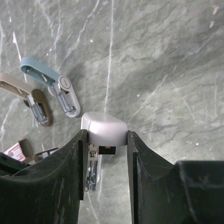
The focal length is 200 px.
The forward distance from the fingertips along the gripper's pointing direction to the little red-and-white box at (19, 150) is 109 mm.
Taken left-right from the claw, the little red-and-white box at (19, 150) is located 181 mm to the left.
In the pointing direction, the distance still to close between the jaws and the teal stapler at (51, 84) is 153 mm.
The left/right gap between the gripper fingers and the teal stapler at (51, 84) measures 97 mm to the left.
